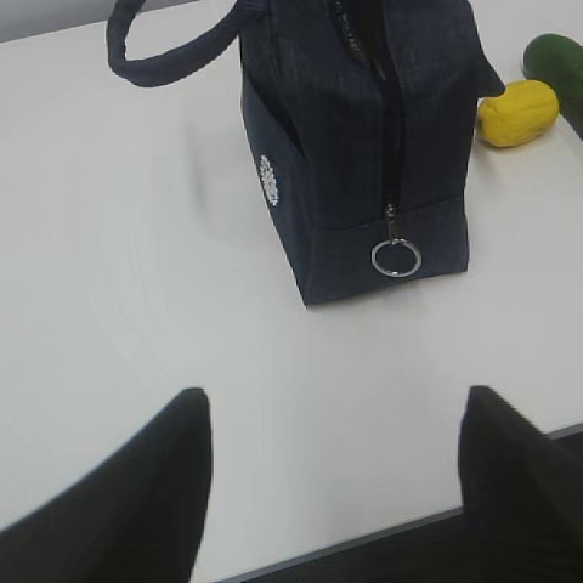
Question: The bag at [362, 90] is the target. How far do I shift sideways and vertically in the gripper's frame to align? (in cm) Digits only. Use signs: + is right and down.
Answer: (2, -5)

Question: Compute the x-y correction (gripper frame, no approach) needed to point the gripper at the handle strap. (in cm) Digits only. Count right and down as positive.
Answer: (-9, -6)

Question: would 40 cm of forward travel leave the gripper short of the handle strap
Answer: No.

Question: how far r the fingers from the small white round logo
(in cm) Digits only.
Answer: 30

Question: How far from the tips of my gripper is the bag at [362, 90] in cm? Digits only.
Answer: 22

